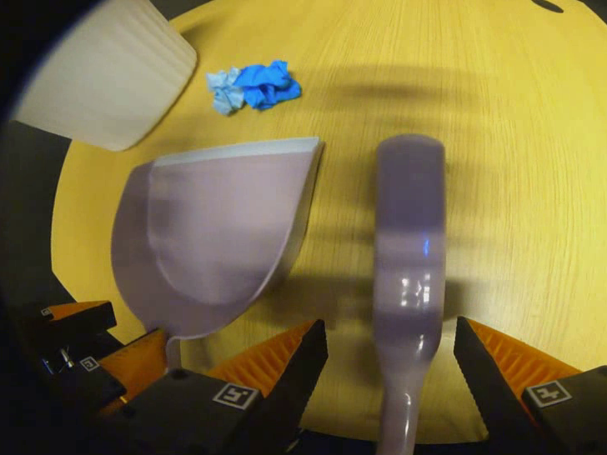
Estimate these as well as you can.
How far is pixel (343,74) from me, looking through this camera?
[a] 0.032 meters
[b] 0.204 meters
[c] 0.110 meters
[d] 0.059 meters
b
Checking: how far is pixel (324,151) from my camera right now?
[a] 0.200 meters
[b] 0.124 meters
a
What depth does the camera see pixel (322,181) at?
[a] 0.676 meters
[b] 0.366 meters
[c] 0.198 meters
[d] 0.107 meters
c
